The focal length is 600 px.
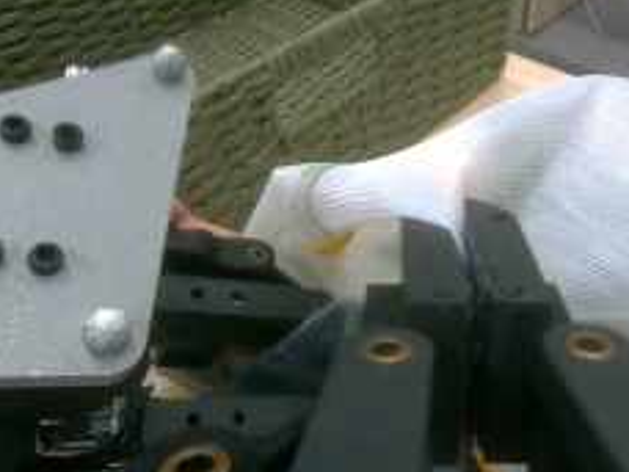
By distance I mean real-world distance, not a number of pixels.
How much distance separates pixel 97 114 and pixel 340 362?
4.7 centimetres

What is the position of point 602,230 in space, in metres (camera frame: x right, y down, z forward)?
(0.071, -0.001, 0.140)

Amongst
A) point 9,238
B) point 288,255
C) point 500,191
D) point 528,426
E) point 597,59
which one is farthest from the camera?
point 597,59

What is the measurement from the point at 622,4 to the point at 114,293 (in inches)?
81.56

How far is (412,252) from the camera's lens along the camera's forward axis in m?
0.112

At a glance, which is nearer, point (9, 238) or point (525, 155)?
point (9, 238)

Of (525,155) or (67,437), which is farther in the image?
(525,155)

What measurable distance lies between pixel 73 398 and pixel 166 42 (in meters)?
0.503

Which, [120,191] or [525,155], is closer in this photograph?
[120,191]

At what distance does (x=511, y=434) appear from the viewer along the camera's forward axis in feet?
0.321

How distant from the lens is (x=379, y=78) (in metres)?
0.364

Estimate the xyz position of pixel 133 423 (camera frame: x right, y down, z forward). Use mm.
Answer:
(-32, 34, 115)

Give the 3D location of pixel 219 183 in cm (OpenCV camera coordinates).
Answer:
(-4.7, -2.7, 31.5)

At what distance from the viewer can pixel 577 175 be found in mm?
144

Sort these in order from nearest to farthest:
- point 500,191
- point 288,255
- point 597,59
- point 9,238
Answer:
point 9,238, point 500,191, point 288,255, point 597,59

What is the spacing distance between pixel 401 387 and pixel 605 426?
0.025m

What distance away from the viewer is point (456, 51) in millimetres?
406

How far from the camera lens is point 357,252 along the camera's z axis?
0.472 feet

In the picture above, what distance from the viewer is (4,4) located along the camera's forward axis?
0.455 meters

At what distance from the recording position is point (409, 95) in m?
0.392

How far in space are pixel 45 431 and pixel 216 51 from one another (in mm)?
482

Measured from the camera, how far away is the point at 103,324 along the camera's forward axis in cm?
7.1

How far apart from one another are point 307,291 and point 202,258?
3.0 centimetres
